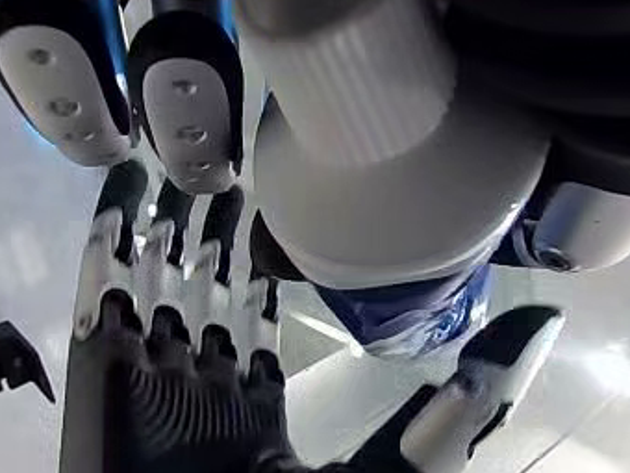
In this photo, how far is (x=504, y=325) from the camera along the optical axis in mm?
172

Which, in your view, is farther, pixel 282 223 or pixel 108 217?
pixel 108 217

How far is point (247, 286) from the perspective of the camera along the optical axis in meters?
0.184

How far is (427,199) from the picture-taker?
8.1cm

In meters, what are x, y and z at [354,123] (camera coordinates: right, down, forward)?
(0.005, -0.015, 0.072)

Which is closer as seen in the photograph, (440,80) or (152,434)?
(440,80)

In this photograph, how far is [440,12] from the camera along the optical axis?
0.064 m

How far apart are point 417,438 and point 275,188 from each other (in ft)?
0.306

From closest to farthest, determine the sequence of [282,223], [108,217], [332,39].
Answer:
[332,39], [282,223], [108,217]

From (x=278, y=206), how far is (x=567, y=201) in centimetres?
4.7

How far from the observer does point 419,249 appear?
8.3cm

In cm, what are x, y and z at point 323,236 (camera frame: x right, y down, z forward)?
(0.1, 0.0, 9.0)

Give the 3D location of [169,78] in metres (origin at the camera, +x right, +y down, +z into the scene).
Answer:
(-0.027, -0.029, 0.102)

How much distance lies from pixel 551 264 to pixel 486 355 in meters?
0.066

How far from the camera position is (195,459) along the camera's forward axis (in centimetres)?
13.5

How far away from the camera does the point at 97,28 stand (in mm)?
90

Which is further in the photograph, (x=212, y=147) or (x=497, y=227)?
(x=212, y=147)

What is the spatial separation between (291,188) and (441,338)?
6.6cm

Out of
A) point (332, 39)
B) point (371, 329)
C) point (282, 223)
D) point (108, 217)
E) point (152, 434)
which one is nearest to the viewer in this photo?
point (332, 39)

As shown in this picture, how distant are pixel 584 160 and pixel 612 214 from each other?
15 millimetres

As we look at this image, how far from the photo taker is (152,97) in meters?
0.106

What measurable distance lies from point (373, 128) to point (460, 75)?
14 mm

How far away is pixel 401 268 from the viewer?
0.281 ft
